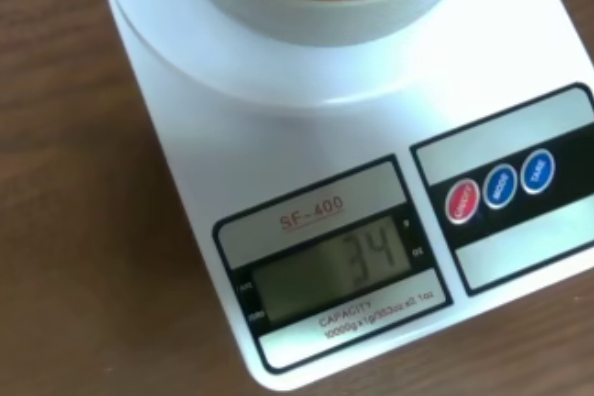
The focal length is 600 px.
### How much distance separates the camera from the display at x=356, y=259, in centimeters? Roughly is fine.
20

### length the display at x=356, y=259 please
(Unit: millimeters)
51

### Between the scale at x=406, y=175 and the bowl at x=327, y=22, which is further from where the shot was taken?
scale

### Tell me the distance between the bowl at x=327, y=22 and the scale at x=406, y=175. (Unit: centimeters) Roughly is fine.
6

